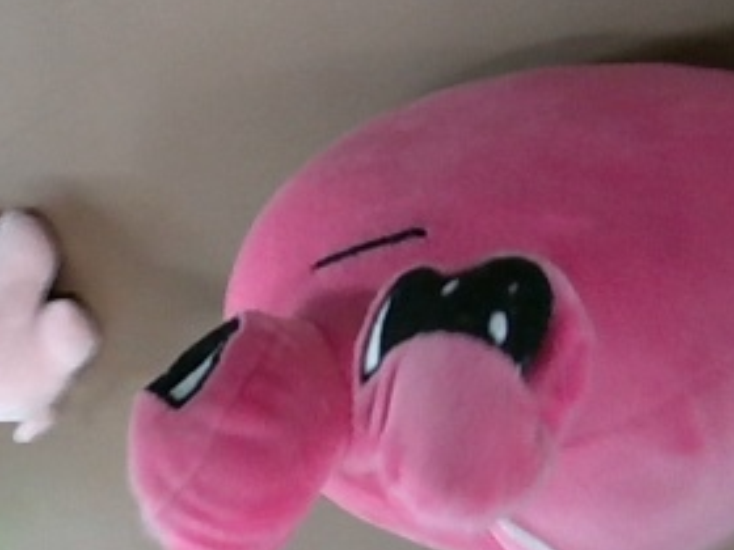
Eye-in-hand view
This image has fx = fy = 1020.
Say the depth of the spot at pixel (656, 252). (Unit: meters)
0.243 meters

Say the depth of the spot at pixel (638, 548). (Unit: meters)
0.250 meters

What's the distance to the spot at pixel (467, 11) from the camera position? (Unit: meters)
0.351 meters

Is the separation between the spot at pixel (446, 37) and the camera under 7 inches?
no

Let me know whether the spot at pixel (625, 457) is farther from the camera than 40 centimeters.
no

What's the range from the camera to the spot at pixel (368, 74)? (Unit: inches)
15.1 inches

